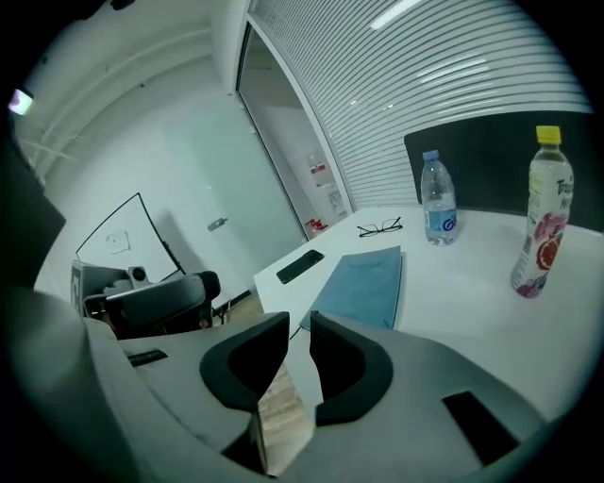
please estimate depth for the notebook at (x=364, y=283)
247 mm.
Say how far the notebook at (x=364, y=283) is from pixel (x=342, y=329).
200 mm.
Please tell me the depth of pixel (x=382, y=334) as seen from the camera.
63 mm.
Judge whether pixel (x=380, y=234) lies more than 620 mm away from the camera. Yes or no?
No.
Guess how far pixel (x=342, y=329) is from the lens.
73 mm.
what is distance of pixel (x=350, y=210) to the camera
769 mm.
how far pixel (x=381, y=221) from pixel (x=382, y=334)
480 mm.
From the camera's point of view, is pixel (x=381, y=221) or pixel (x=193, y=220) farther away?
Pixel (x=193, y=220).
